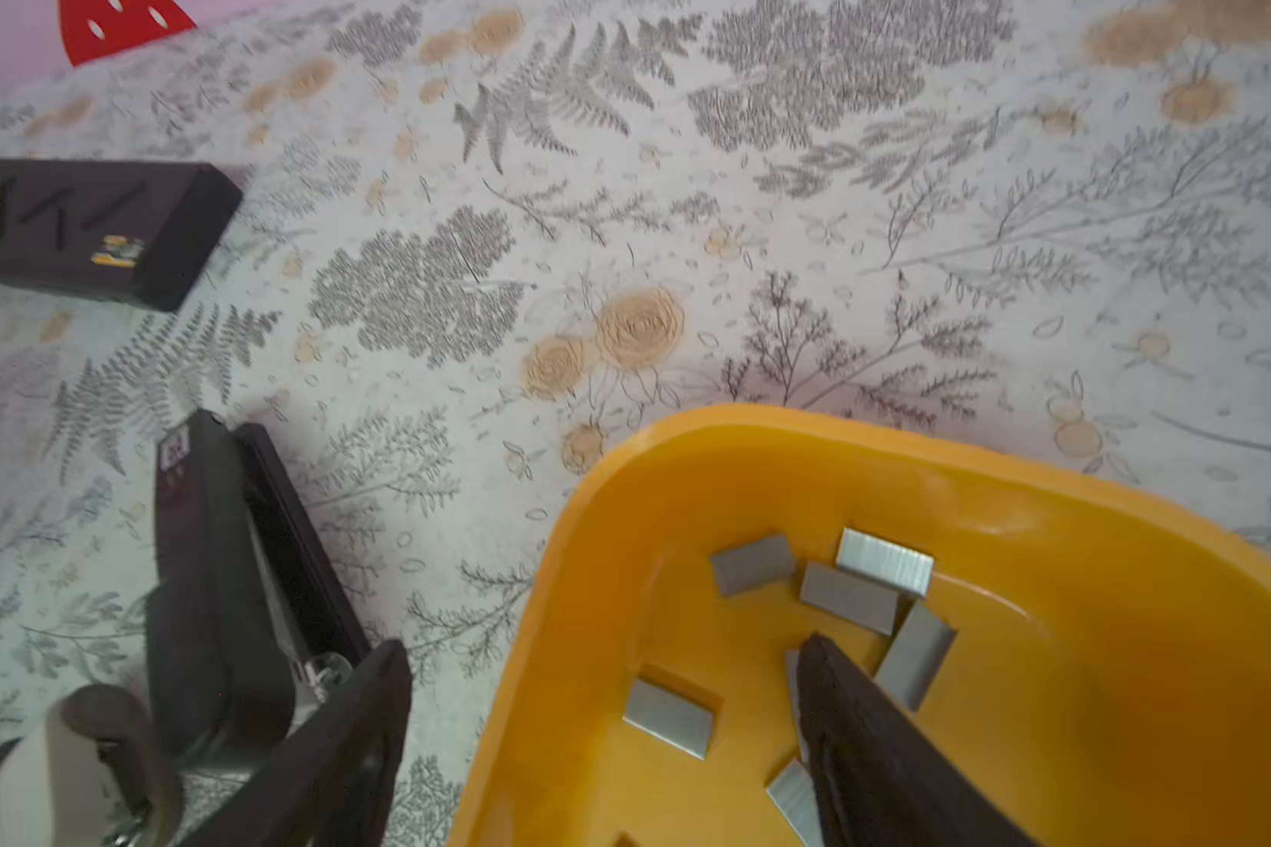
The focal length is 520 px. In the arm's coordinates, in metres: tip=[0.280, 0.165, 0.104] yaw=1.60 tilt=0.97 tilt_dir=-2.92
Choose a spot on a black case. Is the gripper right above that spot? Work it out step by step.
Black case: at (162, 204)
Where the gripper would land: (672, 662)
Gap right in the image ≈ -0.287 m
Gap up in the image ≈ 0.230 m
Image right, in the arm's axes = (cos(yaw), sin(yaw)) = (cos(1.60), sin(1.60)) = (-0.029, 1.000)
Image up, in the arm's axes = (-sin(yaw), cos(yaw)) = (-1.000, -0.029)
Move = gap right × image right + gap up × image up = -0.287 × (-0.029, 1.000) + 0.230 × (-1.000, -0.029) = (-0.222, -0.294) m
Goal = tip + move = (0.280, 0.165) + (-0.222, -0.294) = (0.058, -0.129) m
Length of the move = √((-0.222)² + (-0.294)²) = 0.368 m
Lined up (within 0.02 m)? 0.368 ≥ 0.02, so no
